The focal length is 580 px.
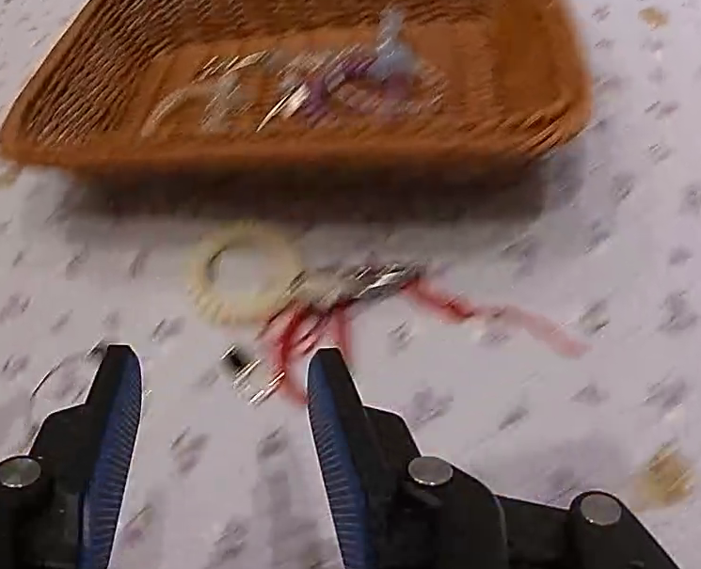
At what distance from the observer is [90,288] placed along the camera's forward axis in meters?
0.266

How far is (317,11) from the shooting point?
33.7 centimetres

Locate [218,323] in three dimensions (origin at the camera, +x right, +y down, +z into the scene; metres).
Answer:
(-0.056, 0.017, 0.245)

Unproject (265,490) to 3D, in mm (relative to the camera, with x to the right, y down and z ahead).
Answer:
(-28, 75, 199)

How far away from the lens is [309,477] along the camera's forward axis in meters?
0.200

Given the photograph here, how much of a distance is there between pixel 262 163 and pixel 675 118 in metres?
0.214

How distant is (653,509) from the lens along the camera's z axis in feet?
0.554

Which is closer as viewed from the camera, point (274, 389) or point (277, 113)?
point (274, 389)

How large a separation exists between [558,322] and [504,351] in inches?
0.97

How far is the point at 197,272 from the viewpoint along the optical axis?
26.2 centimetres

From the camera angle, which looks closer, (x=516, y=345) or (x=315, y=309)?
(x=516, y=345)

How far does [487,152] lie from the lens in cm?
20.1

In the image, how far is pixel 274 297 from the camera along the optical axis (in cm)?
24.9

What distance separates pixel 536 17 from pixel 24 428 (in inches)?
12.03

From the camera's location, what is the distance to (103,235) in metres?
0.285

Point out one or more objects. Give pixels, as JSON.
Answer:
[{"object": "cream bead bracelet", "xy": [247, 281]}]

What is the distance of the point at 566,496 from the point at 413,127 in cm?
14.3

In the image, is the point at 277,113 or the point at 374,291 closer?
the point at 374,291
